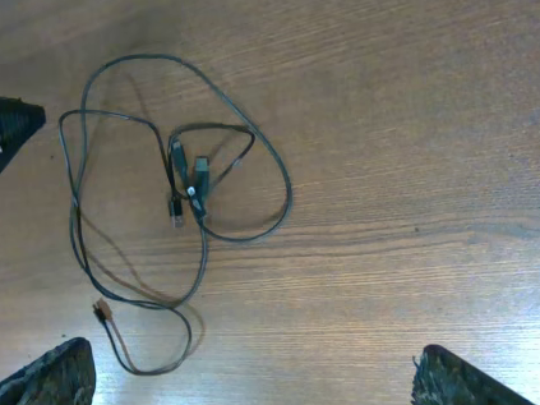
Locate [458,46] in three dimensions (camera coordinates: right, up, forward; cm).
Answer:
(15.1, 12.5, 33.7)

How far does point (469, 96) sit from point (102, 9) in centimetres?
37.4

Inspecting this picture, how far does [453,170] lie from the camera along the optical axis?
34.4 centimetres

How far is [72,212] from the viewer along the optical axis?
0.471 meters

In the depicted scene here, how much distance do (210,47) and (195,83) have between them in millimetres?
37

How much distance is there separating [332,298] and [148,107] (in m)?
0.266

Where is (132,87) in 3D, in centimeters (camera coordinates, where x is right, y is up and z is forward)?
(-14.6, 12.1, 43.5)

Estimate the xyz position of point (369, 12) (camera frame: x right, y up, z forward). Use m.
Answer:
(0.085, 0.162, 0.357)

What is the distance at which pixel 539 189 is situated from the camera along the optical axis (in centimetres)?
32.6

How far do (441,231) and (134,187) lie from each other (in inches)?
12.05

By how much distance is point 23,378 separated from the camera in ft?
0.226

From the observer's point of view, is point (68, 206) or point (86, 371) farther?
point (68, 206)

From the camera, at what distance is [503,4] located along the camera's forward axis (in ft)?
1.068

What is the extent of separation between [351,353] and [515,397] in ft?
1.092

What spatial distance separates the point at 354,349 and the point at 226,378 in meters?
0.139

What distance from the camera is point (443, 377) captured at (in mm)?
82

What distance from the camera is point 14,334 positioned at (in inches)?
20.27

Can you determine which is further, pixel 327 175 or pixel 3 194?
pixel 3 194

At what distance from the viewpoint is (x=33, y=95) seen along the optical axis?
478 millimetres

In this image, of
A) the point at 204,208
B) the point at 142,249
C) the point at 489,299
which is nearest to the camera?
the point at 489,299

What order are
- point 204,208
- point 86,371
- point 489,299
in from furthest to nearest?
point 204,208, point 489,299, point 86,371

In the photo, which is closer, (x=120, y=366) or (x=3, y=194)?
(x=120, y=366)

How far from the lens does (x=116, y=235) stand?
45.4 centimetres
